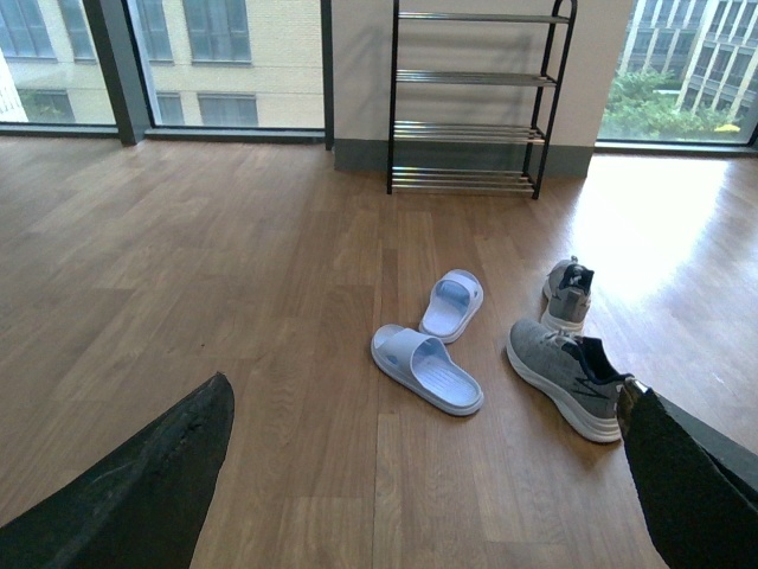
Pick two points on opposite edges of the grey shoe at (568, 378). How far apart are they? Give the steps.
Physical size ≈ 11.6 cm
Edges: (551, 397), (601, 345)
Size in the image = √((601 − 551)² + (397 − 345)²) = 72 px
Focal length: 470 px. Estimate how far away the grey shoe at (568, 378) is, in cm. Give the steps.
Depth = focal length × physical size ÷ size in the image = 470 × 11.6 ÷ 72 = 75.7 cm
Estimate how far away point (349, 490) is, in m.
0.639
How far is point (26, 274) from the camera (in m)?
1.093
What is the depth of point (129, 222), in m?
1.337
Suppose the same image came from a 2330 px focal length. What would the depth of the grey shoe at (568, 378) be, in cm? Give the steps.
Depth = focal length × physical size ÷ size in the image = 2330 × 11.6 ÷ 72 = 375.4 cm
